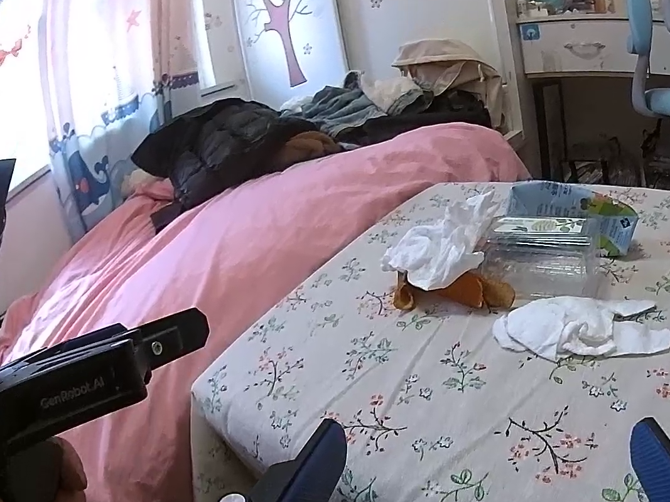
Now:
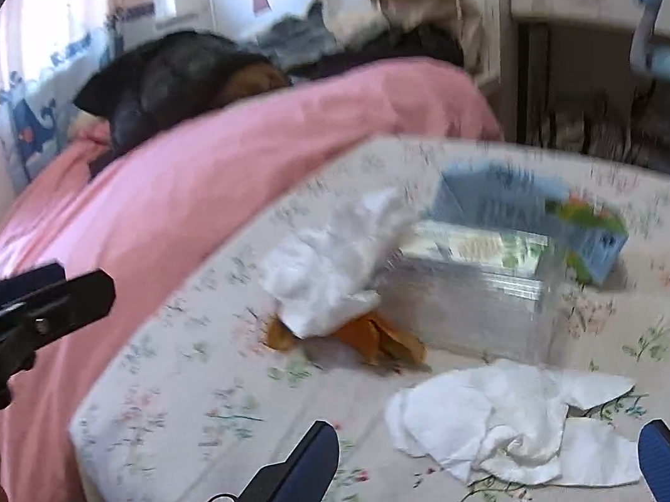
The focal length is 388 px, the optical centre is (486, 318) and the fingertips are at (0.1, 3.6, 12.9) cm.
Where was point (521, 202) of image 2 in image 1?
[564, 205]
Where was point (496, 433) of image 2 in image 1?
[570, 325]
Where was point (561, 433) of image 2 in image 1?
[612, 326]
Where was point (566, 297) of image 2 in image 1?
[602, 266]
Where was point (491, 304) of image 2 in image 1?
[555, 260]
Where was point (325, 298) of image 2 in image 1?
[446, 261]
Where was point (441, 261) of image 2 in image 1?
[521, 234]
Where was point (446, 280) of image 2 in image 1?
[523, 250]
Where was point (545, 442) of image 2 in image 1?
[602, 329]
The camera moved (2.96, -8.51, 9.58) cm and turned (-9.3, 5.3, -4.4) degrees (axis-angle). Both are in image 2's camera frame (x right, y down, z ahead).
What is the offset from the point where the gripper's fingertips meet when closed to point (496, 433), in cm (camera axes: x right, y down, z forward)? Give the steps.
Same point in image 1: (570, 325)
Lens distortion: small
Without the rotation = (570, 325) rotated by (9.3, -5.3, 4.4) degrees = (535, 267)
Shift in y = 267 − 433 = -166 px
Pixels from centre = 267 − 318 = -51 px
Depth = (focal length × move down − pixels from centre × move ahead) ÷ shift = (388 × (-8.51) − (-51) × 9.58) ÷ (-166) = (-3301.88 − (-488.58)) ÷ (-166) = -2813.3 ÷ (-166) = 16.9 cm
Right of the camera ≈ 0.4 cm
Down from the camera ≈ 5.2 cm
From the fingertips = (right, down, depth) − fingertips = (0.4, 5.2, 16.9) − (0.1, 3.6, 12.9) = (0.3, 1.6, 4.0) cm
Between the fingers? no
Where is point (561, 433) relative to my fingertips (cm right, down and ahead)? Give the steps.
Same point in image 1: (612, 326)
Lens distortion: small
Without the rotation = (612, 326) rotated by (9.3, -5.3, 4.4) degrees = (576, 271)
Shift in y = 271 − 433 = -162 px
Pixels from centre = 271 − 318 = -47 px
Depth = (focal length × move down − pixels from centre × move ahead) ÷ shift = (388 × (-8.51) − (-47) × 9.58) ÷ (-162) = (-3301.88 − (-450.26)) ÷ (-162) = -2851.62 ÷ (-162) = 17.6 cm
Right of the camera ≈ 3.5 cm
Down from the camera ≈ 5.5 cm
From the fingertips = (right, down, depth) − fingertips = (3.5, 5.5, 17.6) − (0.1, 3.6, 12.9) = (3.4, 1.9, 4.7) cm
Between the fingers? no
